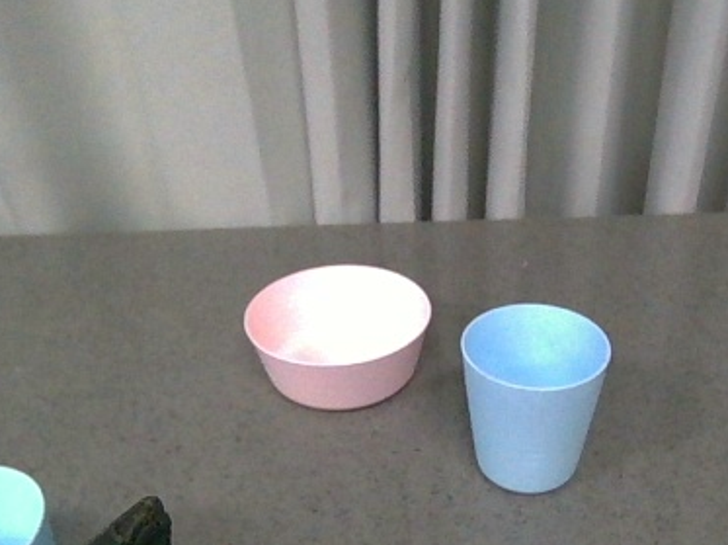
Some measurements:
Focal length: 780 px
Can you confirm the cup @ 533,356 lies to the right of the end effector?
yep
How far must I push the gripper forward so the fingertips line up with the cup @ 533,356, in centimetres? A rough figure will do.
roughly 31 centimetres
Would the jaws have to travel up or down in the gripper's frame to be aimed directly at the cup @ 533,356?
down
